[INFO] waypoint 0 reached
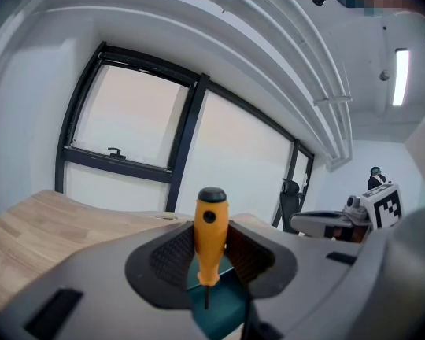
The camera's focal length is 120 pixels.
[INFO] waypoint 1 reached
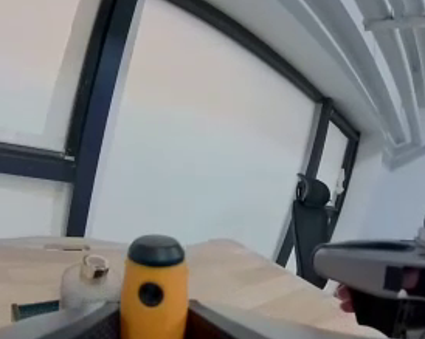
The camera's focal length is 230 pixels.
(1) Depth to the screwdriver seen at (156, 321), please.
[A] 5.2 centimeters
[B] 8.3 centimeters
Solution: [B]
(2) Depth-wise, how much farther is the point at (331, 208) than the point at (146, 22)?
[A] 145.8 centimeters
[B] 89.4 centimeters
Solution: [A]
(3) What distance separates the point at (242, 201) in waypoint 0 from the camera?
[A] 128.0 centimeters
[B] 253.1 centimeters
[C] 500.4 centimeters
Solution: [A]
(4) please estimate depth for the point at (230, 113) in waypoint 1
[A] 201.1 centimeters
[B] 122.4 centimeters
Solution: [B]
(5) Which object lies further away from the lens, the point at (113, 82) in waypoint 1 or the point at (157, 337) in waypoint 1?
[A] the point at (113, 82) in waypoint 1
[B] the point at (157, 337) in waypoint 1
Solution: [A]
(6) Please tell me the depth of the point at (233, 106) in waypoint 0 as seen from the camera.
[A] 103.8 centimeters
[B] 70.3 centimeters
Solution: [A]
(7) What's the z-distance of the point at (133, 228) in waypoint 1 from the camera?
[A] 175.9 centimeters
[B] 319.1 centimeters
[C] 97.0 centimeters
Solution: [C]
